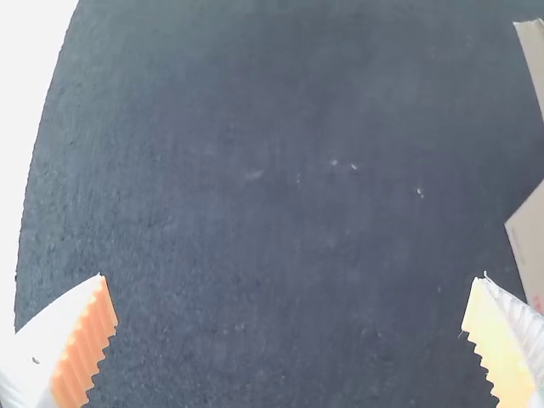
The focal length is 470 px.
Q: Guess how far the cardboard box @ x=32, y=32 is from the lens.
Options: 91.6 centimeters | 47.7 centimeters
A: 47.7 centimeters
